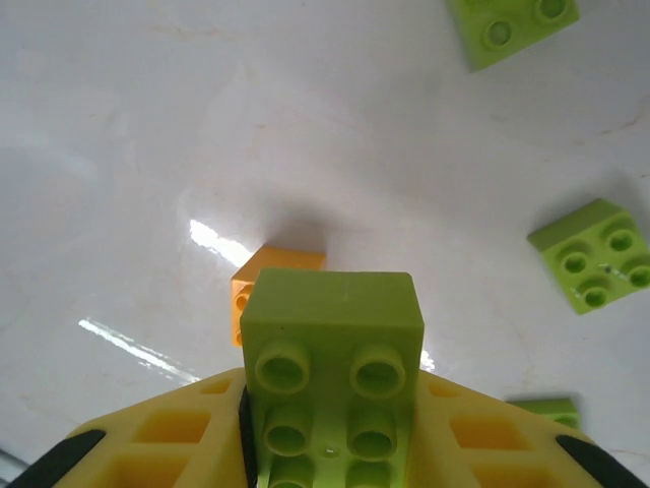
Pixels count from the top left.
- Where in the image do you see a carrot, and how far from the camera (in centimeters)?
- Can't see any carrot
- Calculate the distance from pixel 466,365 to pixel 217,411.
- 15.3 cm
- What's the z-distance of pixel 36,447 from the camera?
- 27.3 cm
